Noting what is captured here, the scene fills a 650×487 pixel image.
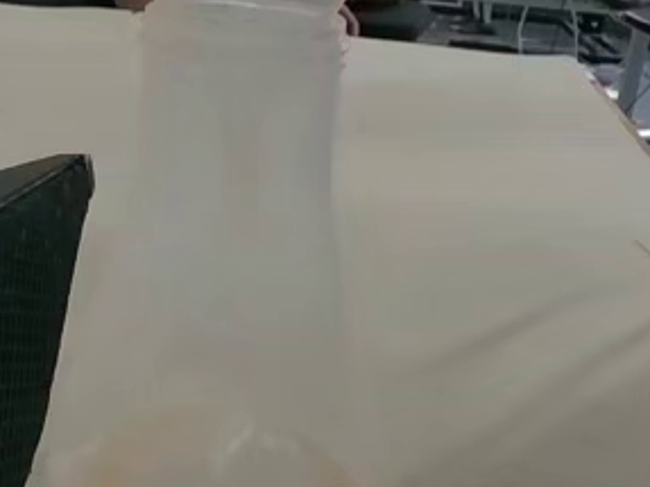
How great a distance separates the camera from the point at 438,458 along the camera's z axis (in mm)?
256

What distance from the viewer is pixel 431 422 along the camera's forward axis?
27.1 centimetres

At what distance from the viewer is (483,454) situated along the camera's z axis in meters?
0.26

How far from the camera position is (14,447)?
0.08 metres

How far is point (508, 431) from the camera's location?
0.897ft

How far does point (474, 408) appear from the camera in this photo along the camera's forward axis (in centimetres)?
28.2

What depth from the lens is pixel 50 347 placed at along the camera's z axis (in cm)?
8.8

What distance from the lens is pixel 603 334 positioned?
0.33 metres

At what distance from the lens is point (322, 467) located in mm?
245
